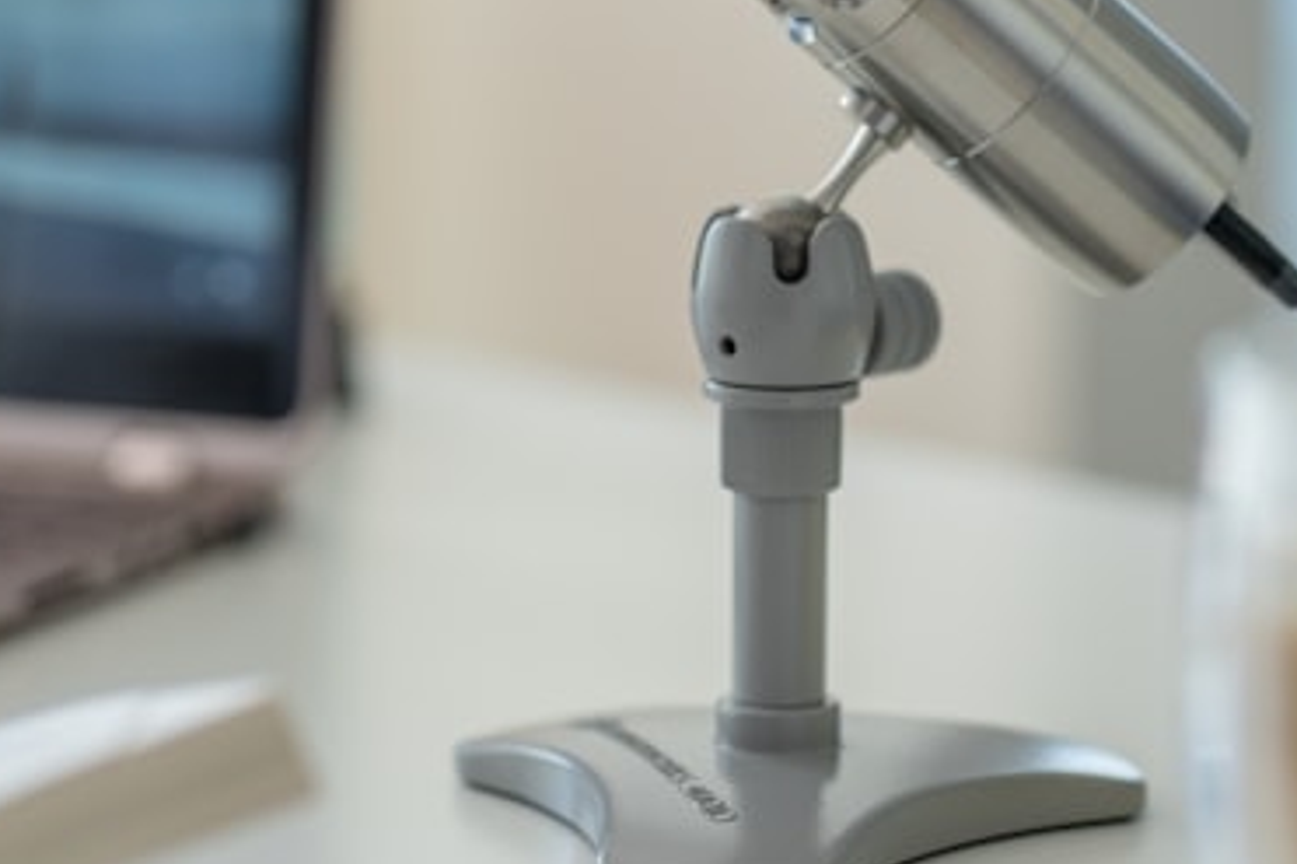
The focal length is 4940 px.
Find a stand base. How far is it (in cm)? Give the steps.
Location: (788, 799)
Edge pixels: (473, 785), (1144, 799)
Apparent span = √((1144 − 473)² + (799 − 785)²) = 671 px
Physical span ≈ 11.3 cm
Depth = focal length × physical span / apparent span = 4940 × 11.3 / 671 = 83.2 cm
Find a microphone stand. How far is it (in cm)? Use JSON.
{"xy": [781, 718], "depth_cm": 84.2}
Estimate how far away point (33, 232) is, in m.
1.127
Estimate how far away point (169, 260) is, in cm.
111.4
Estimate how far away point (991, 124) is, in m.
0.804
